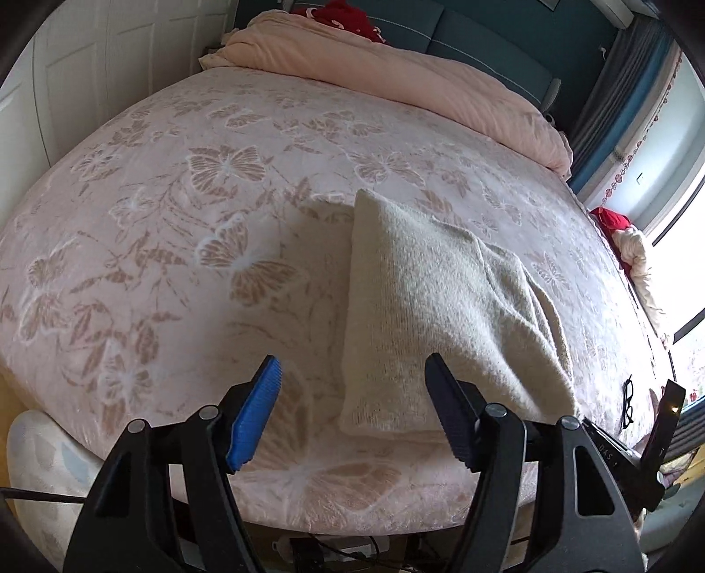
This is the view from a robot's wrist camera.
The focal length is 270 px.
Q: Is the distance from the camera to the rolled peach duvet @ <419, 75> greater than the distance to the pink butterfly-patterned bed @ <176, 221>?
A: yes
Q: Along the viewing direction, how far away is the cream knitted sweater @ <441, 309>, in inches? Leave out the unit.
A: 7.7
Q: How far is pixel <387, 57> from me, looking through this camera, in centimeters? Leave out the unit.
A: 69.2
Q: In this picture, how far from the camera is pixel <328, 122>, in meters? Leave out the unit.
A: 0.500
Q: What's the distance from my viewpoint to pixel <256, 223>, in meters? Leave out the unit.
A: 0.287
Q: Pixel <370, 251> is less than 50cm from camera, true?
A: yes
